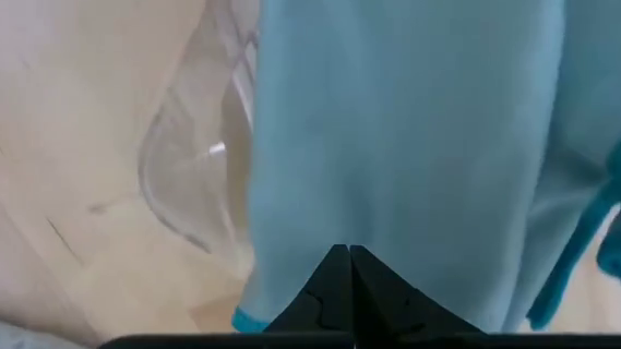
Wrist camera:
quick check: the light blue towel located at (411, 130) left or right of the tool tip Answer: right
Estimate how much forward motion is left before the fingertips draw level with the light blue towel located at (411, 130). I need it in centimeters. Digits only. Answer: 3.0
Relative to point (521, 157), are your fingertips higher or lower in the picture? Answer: lower
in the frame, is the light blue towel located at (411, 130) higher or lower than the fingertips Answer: higher
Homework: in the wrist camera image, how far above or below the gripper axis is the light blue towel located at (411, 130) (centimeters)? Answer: up: 3.4
